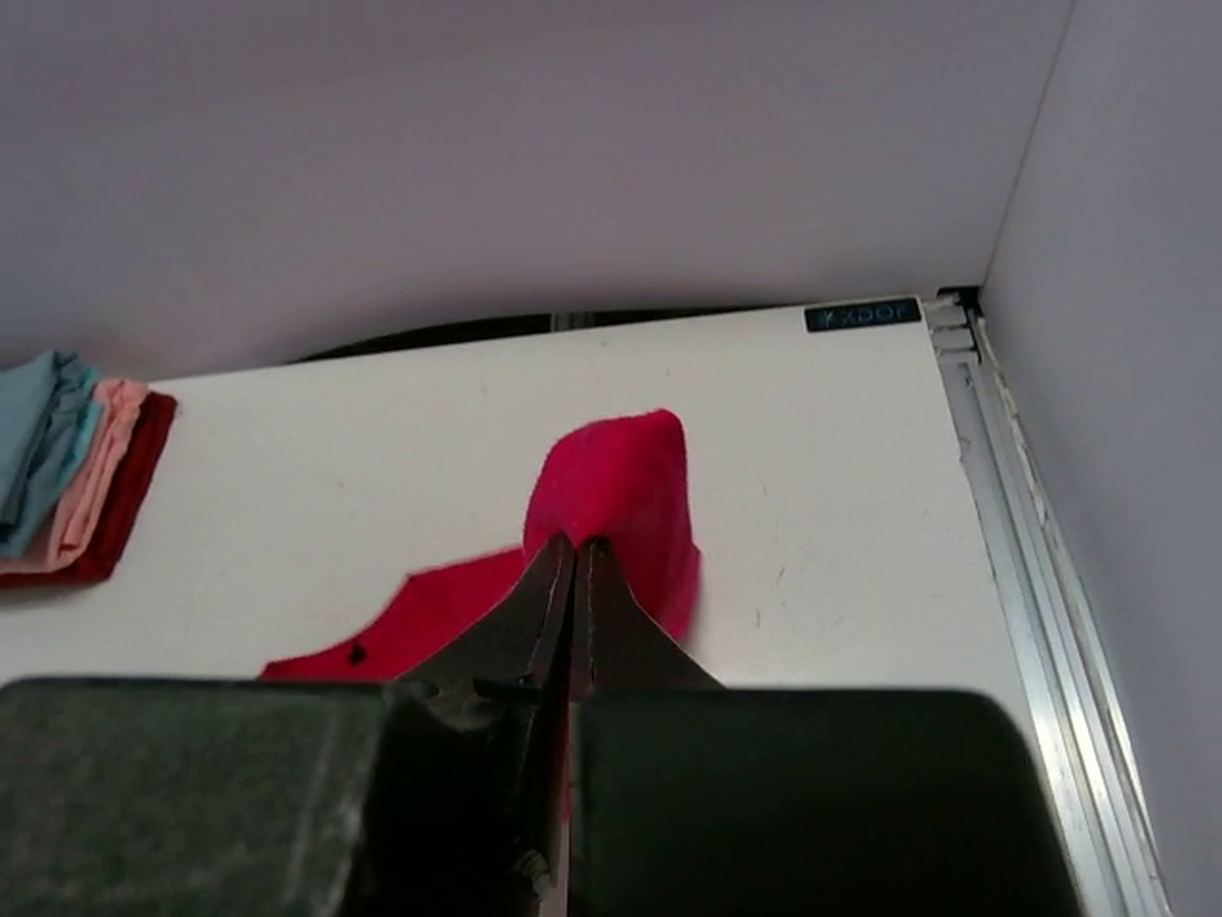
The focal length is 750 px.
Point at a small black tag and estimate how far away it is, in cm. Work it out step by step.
Location: (888, 310)
Edges: (807, 320), (919, 309)
Apparent size = sqrt((919 - 807)^2 + (320 - 309)^2) = 113 px
Actual size ≈ 10.9 cm
Distance = focal length * actual size / apparent size = 750 * 10.9 / 113 = 72.3 cm
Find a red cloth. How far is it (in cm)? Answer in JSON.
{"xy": [134, 476], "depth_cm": 79.7}
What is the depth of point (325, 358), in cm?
88.4
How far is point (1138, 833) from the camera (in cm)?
50.8
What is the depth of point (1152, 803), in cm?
51.8
